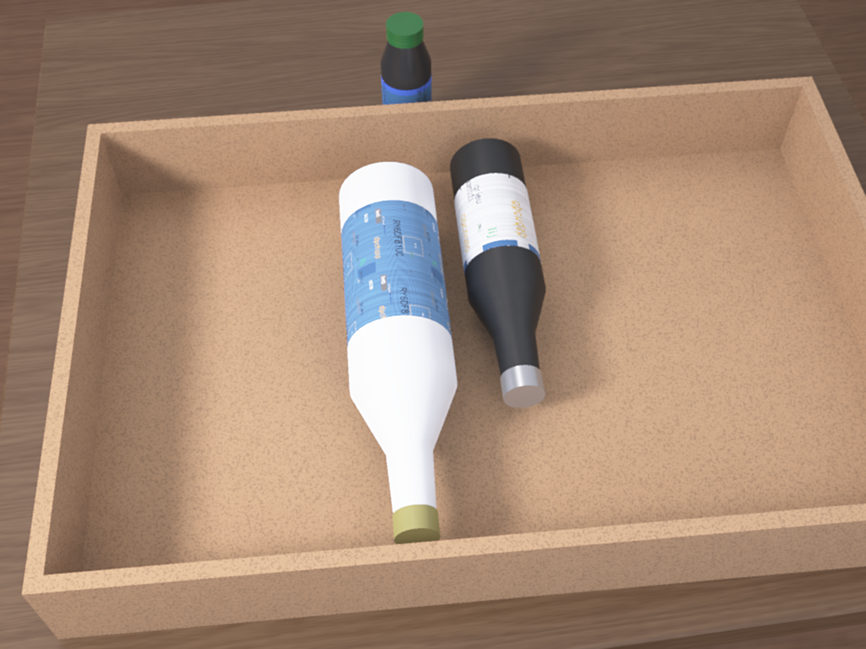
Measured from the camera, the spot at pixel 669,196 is 35.9in away.
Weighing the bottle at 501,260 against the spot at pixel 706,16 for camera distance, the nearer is the bottle at 501,260.
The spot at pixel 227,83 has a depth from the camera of 39.5in.
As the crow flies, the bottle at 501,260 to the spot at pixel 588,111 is 7.0in.
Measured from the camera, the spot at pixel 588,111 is 35.0in away.
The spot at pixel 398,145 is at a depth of 35.4in.
